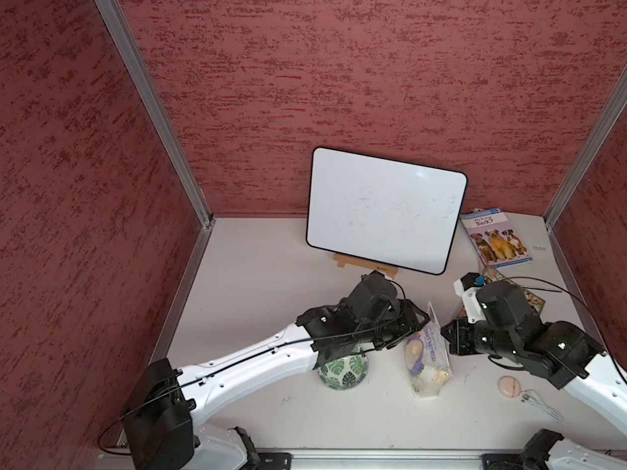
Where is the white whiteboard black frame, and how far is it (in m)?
(400, 217), 0.975 m
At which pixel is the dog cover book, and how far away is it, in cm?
(498, 244), 113.1 cm
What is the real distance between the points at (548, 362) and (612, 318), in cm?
63.9
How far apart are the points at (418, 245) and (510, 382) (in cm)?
40.5
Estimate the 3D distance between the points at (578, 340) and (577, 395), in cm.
7.1
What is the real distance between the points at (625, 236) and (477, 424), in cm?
60.6
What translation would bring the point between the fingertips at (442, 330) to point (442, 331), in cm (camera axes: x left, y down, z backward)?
0.2, -0.1, 0.7
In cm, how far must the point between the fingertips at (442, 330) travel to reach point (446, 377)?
11.6
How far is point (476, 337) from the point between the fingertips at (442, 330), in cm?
12.5
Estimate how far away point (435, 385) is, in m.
0.797
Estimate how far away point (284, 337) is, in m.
0.520
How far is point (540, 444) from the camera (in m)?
0.669
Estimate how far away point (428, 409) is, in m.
0.842
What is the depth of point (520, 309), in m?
0.536
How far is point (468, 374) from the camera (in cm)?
89.1
